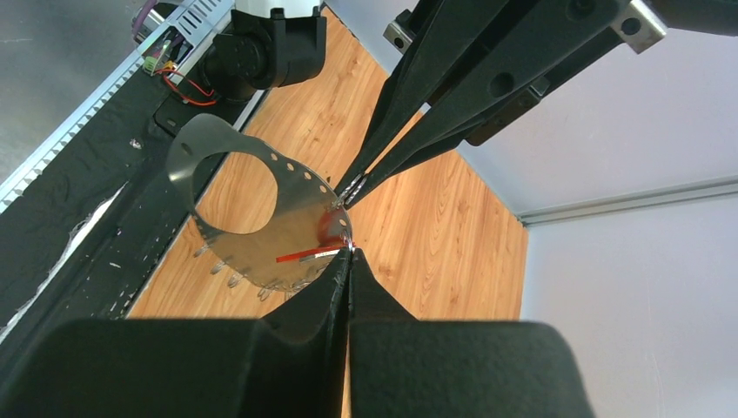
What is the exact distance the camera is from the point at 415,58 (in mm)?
143

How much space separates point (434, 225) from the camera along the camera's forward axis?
0.679 metres

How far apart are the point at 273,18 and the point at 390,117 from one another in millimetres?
227

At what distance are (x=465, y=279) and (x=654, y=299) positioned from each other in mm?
357

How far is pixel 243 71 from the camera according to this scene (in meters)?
0.354

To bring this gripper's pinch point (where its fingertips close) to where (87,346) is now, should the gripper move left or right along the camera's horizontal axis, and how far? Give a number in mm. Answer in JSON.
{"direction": "left", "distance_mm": 18}

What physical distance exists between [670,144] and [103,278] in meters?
0.887

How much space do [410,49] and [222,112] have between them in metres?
0.328

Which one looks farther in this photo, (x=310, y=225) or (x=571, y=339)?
(x=571, y=339)

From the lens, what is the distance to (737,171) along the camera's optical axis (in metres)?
0.687

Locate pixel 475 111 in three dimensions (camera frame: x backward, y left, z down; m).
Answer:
(-0.144, -0.042, -0.037)

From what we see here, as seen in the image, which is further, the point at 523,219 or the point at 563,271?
the point at 523,219

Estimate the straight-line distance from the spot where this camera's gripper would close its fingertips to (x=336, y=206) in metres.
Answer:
0.024

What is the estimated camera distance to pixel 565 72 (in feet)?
0.516

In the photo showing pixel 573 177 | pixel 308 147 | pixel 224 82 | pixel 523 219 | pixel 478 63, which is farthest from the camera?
pixel 523 219

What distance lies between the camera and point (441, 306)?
64.8 centimetres

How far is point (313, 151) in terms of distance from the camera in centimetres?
52.0

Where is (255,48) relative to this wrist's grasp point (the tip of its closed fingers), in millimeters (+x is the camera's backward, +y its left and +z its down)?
(-182, 92, -160)

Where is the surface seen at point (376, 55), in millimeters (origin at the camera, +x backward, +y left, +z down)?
(-688, -20, -279)

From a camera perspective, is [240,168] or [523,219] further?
[523,219]

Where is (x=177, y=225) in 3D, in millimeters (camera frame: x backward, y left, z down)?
(-381, 192, 20)

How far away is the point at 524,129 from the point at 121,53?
0.685 metres

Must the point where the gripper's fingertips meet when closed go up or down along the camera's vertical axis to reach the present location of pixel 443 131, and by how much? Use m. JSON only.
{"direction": "up", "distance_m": 0.049}

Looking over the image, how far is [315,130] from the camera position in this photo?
0.529 metres

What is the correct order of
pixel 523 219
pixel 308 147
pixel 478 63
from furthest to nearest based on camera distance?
pixel 523 219 > pixel 308 147 > pixel 478 63

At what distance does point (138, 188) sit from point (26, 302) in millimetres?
125

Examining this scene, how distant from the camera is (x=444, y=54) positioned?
0.456 feet
